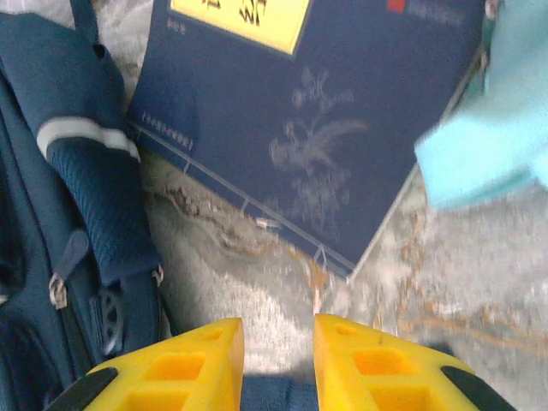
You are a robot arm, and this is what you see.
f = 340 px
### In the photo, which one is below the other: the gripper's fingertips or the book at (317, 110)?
The gripper's fingertips appear below the book at (317, 110) in the photo.

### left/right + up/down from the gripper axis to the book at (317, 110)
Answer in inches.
Move 0.8 inches right and 1.7 inches up.

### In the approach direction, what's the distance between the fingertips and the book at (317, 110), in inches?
3.8 inches.

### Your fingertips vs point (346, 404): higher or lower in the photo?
The fingertips are higher in the photo.

